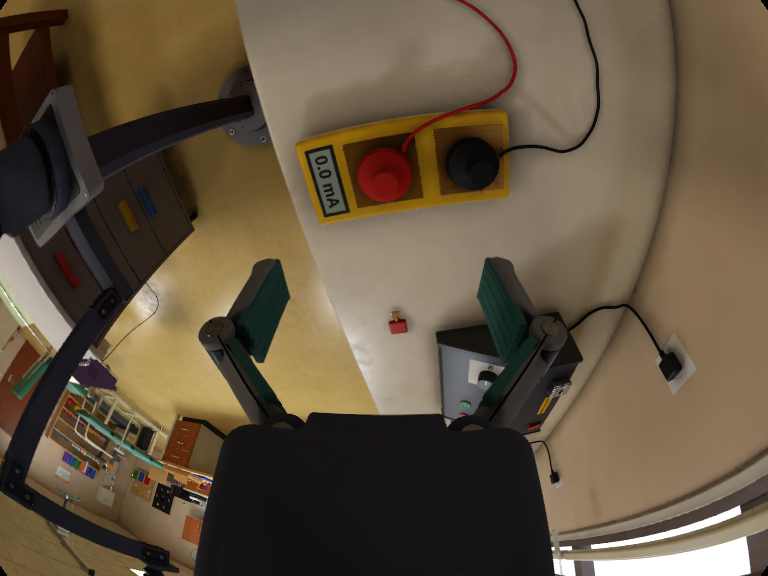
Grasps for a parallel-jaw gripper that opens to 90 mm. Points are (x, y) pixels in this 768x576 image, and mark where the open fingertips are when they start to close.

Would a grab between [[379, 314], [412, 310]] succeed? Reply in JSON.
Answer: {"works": true}

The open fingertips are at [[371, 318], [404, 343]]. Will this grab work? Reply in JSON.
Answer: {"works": false, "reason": "slips"}

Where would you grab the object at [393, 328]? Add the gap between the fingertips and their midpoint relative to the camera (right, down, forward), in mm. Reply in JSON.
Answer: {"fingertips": [[379, 318], [416, 329]], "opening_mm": 65, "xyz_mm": [23, 58, 454]}

